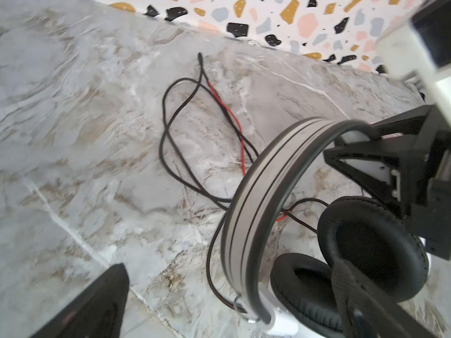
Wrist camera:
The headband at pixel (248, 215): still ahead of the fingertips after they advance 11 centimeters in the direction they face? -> No
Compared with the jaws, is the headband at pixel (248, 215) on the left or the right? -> Right
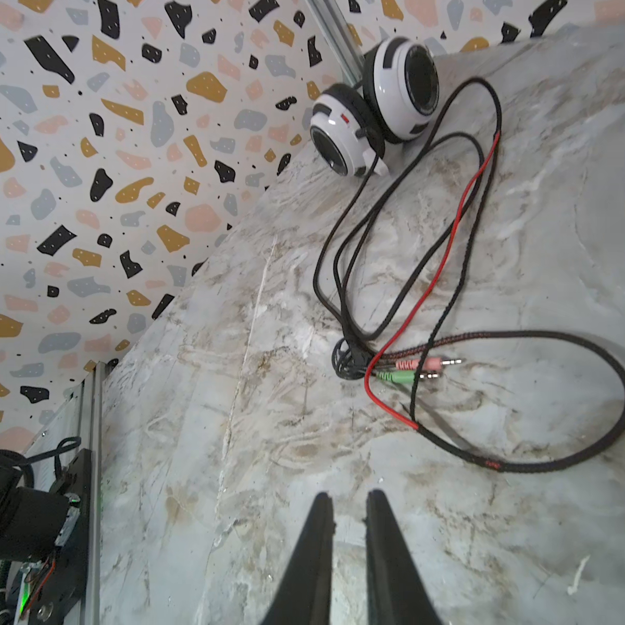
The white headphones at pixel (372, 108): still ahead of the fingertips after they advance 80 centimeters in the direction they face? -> No
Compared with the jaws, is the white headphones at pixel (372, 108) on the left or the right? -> Right
